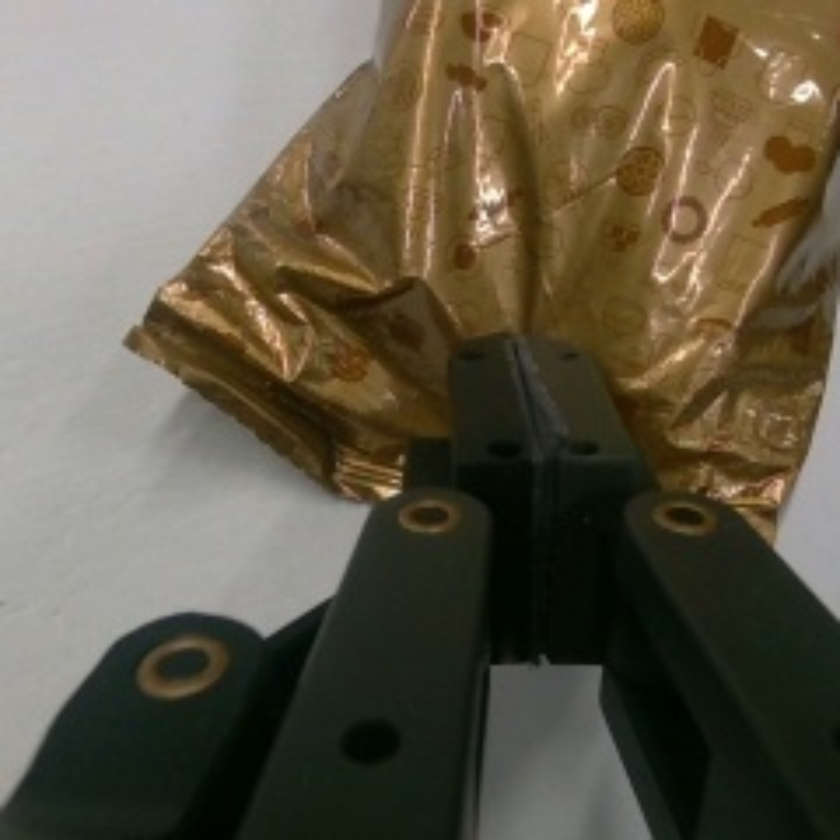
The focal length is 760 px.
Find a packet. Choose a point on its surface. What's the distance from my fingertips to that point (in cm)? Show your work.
Where the fingertips would meet: at (530, 434), depth ~ 11.2 cm
Packet: at (551, 176), depth ~ 9.7 cm
Forward = object depth - fingertip depth = 9.7 - 11.2 = -1.5 cm
Right of the fingertips ~ 0.1 cm
Down from the fingertips ~ -3.3 cm
Total distance = sqrt(forward**2 + right**2 + down**2) = sqrt((-1.5)**2 + 0.1**2 + (-3.3)**2) = 3.6 cm
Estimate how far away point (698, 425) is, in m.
0.10
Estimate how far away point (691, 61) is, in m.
0.09
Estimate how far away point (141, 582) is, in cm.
10.3
